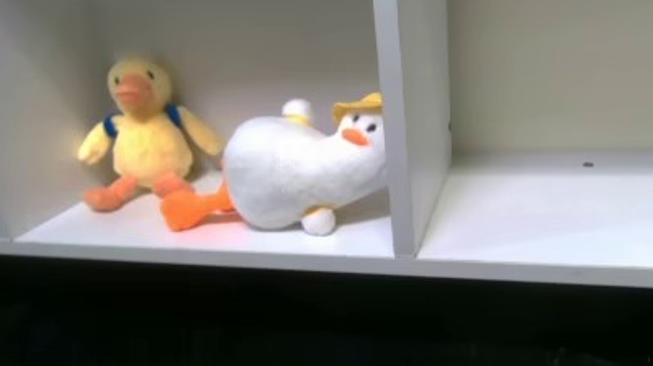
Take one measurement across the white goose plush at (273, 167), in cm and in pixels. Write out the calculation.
Physical size ≈ 7.3 cm
Edges: (269, 118), (278, 227)
Apparent size = √((278 − 269)² + (227 − 118)²) = 109 px
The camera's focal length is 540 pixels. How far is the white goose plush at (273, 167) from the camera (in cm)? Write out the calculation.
Distance from the camera = focal length × physical size ÷ apparent size = 540 × 7.3 ÷ 109 = 36.2 cm
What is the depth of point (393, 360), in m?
0.374
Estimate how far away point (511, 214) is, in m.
0.361
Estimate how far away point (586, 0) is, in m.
0.412
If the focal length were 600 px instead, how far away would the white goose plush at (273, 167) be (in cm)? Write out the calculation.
Distance from the camera = focal length × physical size ÷ apparent size = 600 × 7.3 ÷ 109 = 40.2 cm
